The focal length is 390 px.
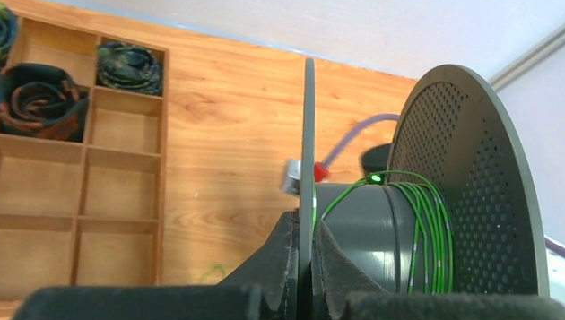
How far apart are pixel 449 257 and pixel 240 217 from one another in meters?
0.41

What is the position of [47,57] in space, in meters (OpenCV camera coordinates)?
(-0.305, -0.133, 0.528)

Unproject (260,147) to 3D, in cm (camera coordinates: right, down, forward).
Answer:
(-3.3, -1.9, 61.0)

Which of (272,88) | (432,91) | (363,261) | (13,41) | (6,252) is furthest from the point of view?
(272,88)

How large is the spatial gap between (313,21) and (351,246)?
60.5cm

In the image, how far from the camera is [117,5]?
603mm

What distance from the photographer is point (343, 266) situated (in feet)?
0.30

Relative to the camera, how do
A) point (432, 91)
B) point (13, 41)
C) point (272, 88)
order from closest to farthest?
point (432, 91) → point (13, 41) → point (272, 88)

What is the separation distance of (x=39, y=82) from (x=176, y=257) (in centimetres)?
25.1

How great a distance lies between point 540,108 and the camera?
844 millimetres

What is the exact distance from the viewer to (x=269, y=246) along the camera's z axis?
10.8cm

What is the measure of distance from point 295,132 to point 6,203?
1.317ft

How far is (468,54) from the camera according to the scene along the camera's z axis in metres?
0.84

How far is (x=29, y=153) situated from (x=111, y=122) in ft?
0.34

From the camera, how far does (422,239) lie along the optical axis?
0.16m

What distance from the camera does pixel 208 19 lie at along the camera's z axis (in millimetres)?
651

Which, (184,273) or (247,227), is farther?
(247,227)

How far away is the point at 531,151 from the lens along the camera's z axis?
2.811 ft

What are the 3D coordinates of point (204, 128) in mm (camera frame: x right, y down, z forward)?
(-113, -46, 584)

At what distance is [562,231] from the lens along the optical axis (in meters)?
0.78

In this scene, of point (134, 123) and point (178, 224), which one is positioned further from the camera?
point (134, 123)

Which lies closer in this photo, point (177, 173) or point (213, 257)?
point (213, 257)

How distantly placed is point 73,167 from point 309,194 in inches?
17.27
